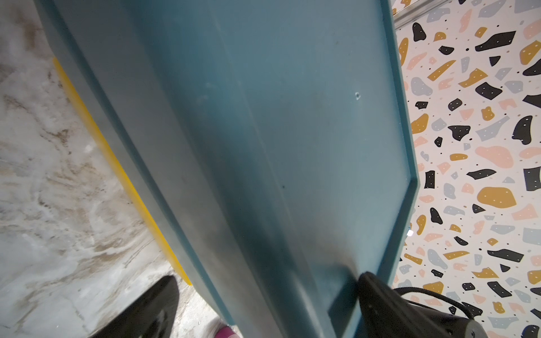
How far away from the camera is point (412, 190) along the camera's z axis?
0.169 m

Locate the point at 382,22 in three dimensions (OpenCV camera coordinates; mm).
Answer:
(89, -111, 146)

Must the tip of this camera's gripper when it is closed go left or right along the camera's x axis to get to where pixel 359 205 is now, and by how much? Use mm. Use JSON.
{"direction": "right", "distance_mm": 52}

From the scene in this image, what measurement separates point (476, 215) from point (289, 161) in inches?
28.41

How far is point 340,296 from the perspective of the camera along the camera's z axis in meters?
0.089

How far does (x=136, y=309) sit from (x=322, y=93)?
4.36 inches

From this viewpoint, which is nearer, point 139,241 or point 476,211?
point 139,241

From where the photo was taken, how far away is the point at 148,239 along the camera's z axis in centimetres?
22.2

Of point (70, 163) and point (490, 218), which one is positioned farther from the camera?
point (490, 218)

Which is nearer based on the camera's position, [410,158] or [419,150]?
[410,158]

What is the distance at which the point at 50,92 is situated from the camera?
176mm

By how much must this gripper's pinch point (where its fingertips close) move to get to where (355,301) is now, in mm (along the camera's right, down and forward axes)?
(45, 10, 2)

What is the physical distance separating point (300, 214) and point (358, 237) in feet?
0.175

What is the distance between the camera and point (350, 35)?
4.22 inches

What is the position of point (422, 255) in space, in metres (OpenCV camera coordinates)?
(0.503, 0.243, 0.610)

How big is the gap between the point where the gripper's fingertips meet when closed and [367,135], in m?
0.101

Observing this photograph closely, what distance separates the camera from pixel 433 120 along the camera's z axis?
53.2cm

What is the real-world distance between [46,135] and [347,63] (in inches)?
10.15

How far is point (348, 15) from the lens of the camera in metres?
0.106

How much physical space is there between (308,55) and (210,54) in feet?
0.158

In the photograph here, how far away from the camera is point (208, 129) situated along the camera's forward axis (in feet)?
0.160

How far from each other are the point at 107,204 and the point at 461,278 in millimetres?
862

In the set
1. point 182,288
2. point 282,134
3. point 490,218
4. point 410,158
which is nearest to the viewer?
point 282,134

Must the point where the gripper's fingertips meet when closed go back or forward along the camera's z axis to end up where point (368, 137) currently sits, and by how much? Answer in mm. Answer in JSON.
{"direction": "forward", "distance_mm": 24}

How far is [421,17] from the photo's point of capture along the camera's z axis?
0.504 meters

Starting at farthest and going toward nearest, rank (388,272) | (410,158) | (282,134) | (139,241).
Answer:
(139,241)
(410,158)
(388,272)
(282,134)

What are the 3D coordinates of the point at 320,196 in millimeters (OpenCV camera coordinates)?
(23, 8, 81)
